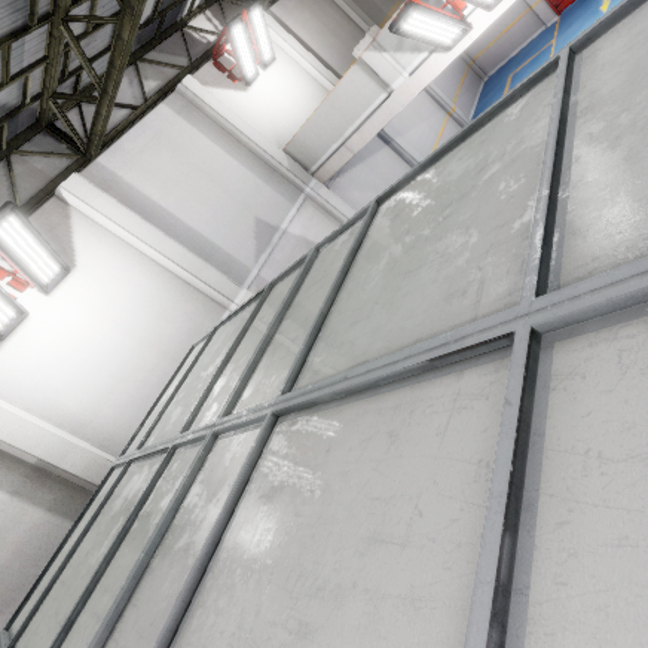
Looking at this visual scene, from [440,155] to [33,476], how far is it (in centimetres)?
805

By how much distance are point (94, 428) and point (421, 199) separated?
7670 millimetres

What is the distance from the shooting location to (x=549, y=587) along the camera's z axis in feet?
3.38

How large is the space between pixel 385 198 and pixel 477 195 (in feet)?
5.03

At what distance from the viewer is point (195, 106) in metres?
11.5

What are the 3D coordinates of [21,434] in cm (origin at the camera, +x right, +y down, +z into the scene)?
(-455, 161, 810)

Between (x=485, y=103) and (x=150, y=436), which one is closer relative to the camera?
(x=150, y=436)

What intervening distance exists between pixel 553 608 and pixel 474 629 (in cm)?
18

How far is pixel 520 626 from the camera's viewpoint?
104cm

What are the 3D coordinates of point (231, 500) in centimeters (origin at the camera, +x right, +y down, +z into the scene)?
(-47, 91, 273)

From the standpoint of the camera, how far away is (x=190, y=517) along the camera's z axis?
3.25m

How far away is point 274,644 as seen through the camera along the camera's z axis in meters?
1.76

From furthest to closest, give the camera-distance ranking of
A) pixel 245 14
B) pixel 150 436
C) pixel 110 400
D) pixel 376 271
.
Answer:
pixel 245 14 > pixel 110 400 > pixel 150 436 > pixel 376 271

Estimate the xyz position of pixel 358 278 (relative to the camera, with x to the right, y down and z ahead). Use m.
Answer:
(0.25, -0.33, 3.26)

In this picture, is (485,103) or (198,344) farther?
(485,103)

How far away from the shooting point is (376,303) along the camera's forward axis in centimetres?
273

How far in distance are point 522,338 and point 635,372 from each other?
1.20 feet

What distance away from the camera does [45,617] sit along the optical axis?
5.03 meters

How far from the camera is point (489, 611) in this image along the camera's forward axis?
3.49ft

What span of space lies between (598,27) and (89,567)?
5.69 meters

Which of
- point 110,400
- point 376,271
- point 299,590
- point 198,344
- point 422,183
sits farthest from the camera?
point 110,400

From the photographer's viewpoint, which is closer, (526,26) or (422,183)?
(422,183)

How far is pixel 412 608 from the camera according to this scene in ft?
4.34
